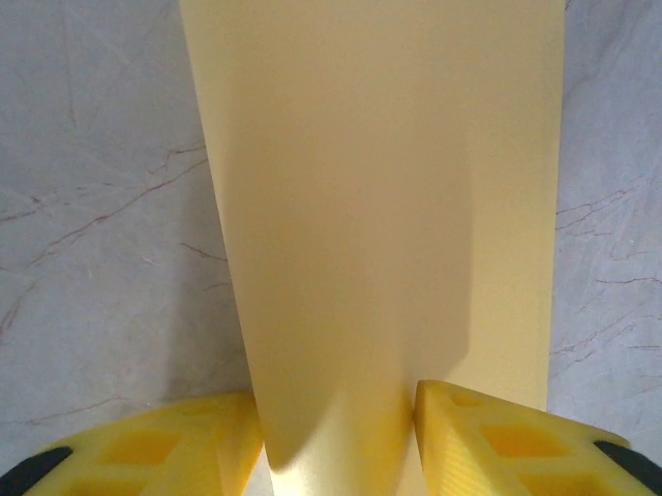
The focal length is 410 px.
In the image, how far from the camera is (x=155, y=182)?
0.240ft

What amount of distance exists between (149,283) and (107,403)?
2.6cm

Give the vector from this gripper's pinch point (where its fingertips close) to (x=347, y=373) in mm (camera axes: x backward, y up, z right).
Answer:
(3, 8, 4)

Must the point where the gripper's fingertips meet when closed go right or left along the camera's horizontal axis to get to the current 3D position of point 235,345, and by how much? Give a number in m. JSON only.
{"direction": "left", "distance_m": 0.020}

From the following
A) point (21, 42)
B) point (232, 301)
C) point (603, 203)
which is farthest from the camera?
point (603, 203)

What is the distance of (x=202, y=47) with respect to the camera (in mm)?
70

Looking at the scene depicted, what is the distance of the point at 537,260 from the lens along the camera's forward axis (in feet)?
0.360

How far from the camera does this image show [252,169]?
3.05 inches

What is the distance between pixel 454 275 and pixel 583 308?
53 millimetres

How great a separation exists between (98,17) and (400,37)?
55mm

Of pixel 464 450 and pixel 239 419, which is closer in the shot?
pixel 464 450

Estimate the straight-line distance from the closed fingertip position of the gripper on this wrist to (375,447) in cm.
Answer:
1.6

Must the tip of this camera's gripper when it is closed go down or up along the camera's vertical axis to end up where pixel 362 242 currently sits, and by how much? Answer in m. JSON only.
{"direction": "up", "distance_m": 0.037}

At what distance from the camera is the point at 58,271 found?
71mm

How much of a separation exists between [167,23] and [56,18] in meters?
0.016

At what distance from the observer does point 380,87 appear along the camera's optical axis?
0.271ft

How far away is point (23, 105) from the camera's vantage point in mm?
64

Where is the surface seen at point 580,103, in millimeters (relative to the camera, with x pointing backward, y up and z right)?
(-104, 38, 66)

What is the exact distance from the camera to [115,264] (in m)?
0.074

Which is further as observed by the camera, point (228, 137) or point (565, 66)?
point (565, 66)

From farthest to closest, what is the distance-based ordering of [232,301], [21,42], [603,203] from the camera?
[603,203]
[232,301]
[21,42]

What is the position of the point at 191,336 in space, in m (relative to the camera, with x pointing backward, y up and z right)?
(-0.082, -0.018, -0.027)

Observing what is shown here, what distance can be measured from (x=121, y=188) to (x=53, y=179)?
0.010 m

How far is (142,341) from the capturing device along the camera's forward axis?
0.258 ft

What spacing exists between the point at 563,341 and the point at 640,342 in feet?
0.124

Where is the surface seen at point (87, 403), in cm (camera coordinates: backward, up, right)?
(-7.7, -3.0, -4.6)

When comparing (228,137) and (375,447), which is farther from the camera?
(375,447)
